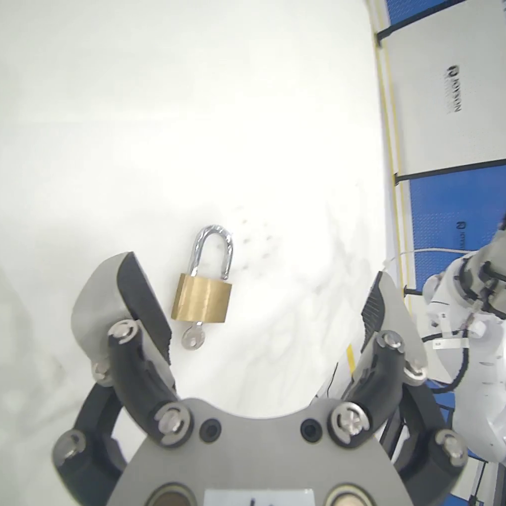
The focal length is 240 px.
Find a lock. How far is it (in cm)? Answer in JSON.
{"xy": [200, 302], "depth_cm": 17.9}
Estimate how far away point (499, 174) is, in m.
2.03
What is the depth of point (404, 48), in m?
1.97
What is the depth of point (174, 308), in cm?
17.4
